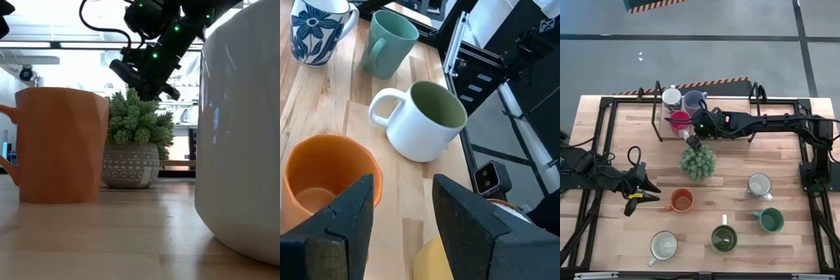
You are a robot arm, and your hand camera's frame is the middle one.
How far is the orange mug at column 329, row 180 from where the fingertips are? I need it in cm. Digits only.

19.9

